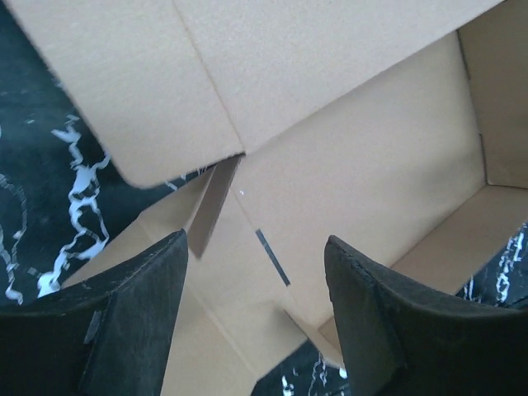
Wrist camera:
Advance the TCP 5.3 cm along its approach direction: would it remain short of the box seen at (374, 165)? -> yes
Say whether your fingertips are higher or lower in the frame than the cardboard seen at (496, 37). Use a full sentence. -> In the frame, the fingertips appear lower than the cardboard seen at (496, 37).
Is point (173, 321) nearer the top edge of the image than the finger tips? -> No.
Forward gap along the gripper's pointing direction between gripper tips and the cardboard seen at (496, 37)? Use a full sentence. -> Along where the gripper points, the separation between its tips and the cardboard seen at (496, 37) is 20.3 cm.
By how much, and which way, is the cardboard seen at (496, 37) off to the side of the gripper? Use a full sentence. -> Taken left-right from the claw, the cardboard seen at (496, 37) is located 20.4 cm to the right.
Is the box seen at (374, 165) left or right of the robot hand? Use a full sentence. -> Aligning the TCP with the box seen at (374, 165) requires a shift to the right.
